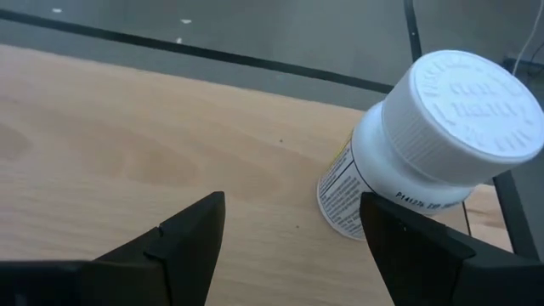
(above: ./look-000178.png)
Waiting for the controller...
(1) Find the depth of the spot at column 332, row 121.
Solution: approx. 8.0 inches
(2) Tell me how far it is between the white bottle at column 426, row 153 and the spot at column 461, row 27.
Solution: approx. 108.1 inches
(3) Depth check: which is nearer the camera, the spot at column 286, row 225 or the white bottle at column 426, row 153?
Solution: the white bottle at column 426, row 153
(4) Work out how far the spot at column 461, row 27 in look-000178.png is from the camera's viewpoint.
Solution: approx. 85.4 inches
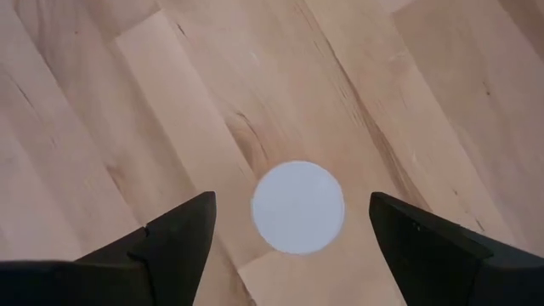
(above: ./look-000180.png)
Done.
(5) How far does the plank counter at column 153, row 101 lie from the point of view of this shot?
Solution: approx. 7.8 inches
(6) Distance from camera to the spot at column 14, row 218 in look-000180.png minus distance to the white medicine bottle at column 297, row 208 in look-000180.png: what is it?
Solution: approx. 2.7 inches
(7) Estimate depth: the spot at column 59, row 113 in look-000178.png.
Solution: approx. 7.1 inches
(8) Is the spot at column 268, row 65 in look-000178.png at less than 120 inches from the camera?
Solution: yes
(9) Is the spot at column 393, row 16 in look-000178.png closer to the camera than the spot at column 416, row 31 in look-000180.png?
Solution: no
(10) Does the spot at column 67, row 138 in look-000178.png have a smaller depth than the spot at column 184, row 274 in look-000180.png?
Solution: no
